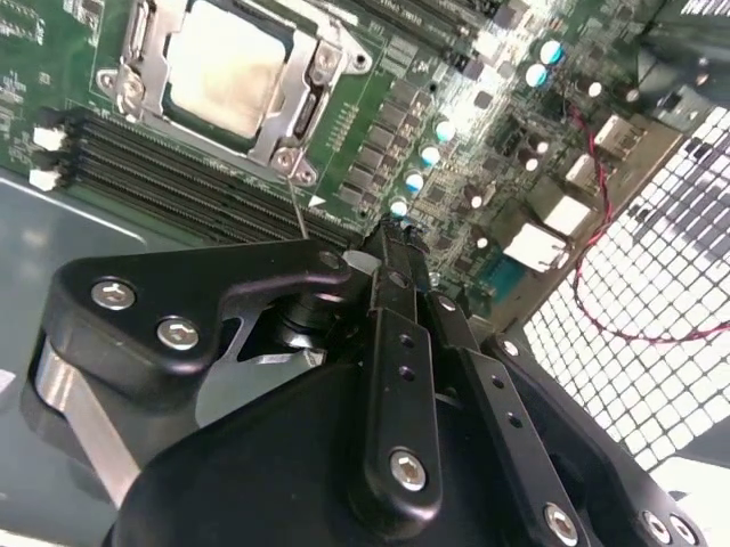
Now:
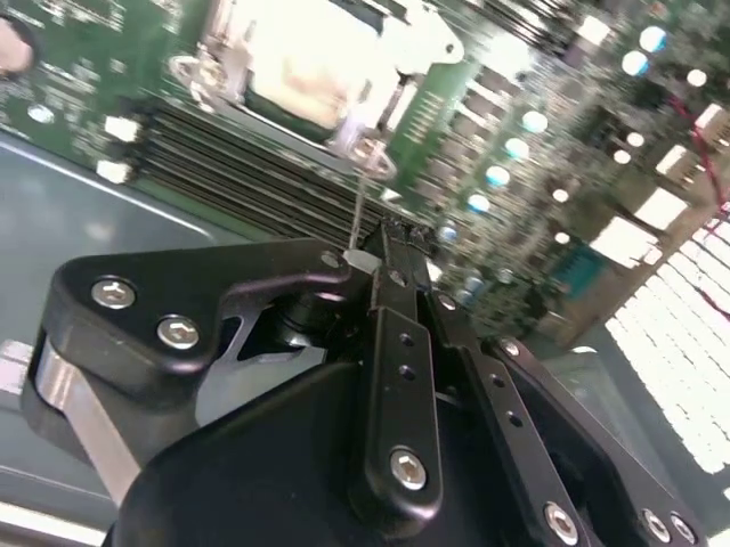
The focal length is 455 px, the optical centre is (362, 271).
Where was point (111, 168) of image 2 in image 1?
[40, 176]
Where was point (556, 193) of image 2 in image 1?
[474, 199]
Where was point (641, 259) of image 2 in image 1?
[551, 263]
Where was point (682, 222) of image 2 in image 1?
[586, 228]
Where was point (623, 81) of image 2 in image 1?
[529, 92]
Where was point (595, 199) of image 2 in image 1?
[513, 205]
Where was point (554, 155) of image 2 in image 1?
[471, 162]
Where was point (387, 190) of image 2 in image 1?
[312, 197]
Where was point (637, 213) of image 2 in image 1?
[546, 219]
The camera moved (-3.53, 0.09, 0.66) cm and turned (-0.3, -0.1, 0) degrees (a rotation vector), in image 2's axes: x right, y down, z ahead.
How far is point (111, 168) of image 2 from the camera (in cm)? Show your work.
Match in image 1: (40, 176)
Lens distortion: small
Without the rotation = (40, 176) rotated by (0.3, 0.1, 0) degrees = (41, 174)
Parallax in x = 41 − 111 = -70 px
Pixels from centre = 41 − 362 = -321 px
Depth = (focal length × move right − pixels from centre × move ahead) / parallax = (455 × (-3.53) − (-321) × 0.66) / (-70) = (-1606.15 − (-211.86)) / (-70) = -1394.29 / (-70) = 19.9 cm
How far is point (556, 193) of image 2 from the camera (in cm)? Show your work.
Match in image 1: (474, 199)
Lens distortion: small
Without the rotation = (474, 199) rotated by (0.3, 0.1, 0) degrees = (475, 197)
Parallax in x = 475 − 556 = -81 px
Pixels from centre = 475 − 362 = 113 px
Depth = (focal length × move right − pixels from centre × move ahead) / parallax = (455 × (-3.53) − 113 × 0.66) / (-81) = (-1606.15 − 74.58) / (-81) = -1680.73 / (-81) = 20.7 cm
